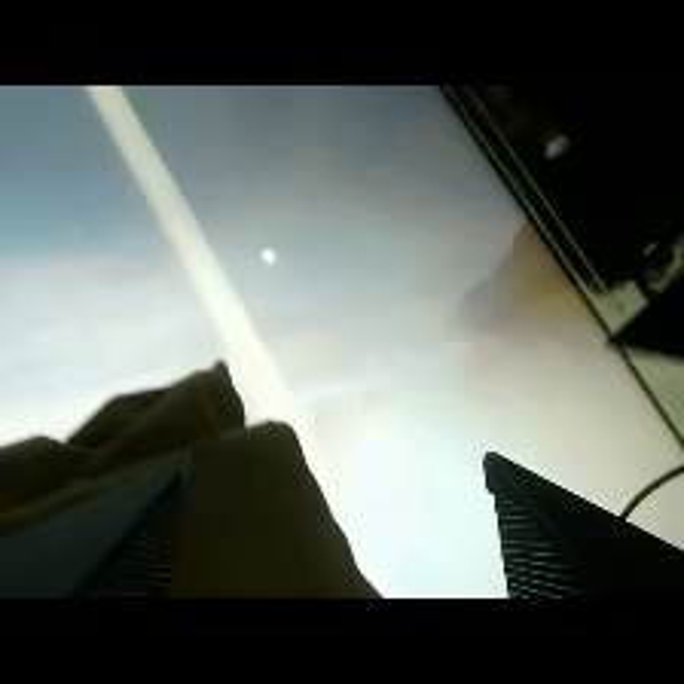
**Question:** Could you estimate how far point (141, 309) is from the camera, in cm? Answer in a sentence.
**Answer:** Point (141, 309) lies at roughly 43.4 cm from the camera.

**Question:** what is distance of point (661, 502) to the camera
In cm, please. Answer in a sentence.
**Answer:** Along the camera's viewing axis, point (661, 502) is 61.7 cm out.

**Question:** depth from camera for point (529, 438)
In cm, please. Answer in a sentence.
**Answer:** Relative to the camera, point (529, 438) sits at a depth of 57.5 cm.

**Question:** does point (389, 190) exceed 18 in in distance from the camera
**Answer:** yep

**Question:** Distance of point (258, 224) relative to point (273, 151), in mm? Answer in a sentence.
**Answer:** From point (273, 151) to point (258, 224) it is 86 mm.

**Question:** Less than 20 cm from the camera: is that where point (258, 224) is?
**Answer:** nope

